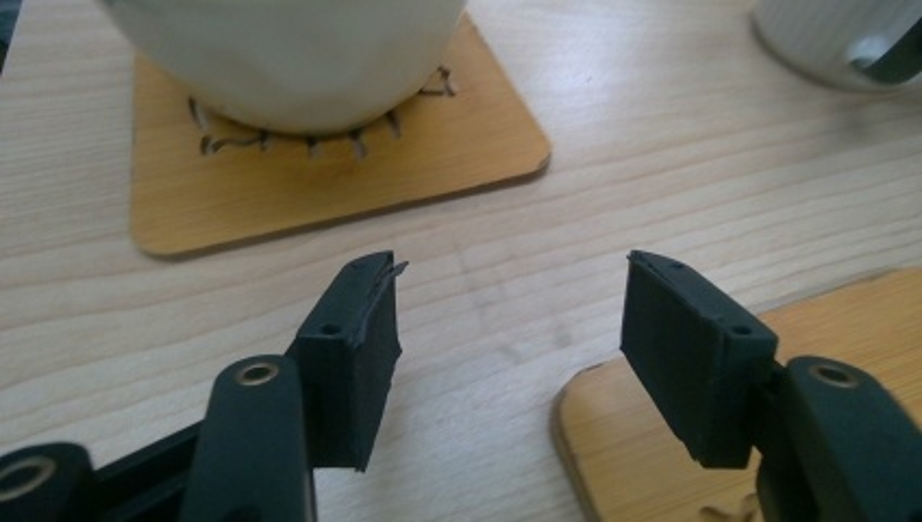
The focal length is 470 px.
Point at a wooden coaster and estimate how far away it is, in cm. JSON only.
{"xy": [231, 183], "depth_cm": 15.5}
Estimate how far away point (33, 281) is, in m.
0.14
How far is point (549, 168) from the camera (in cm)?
17.4
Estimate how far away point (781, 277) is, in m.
0.15
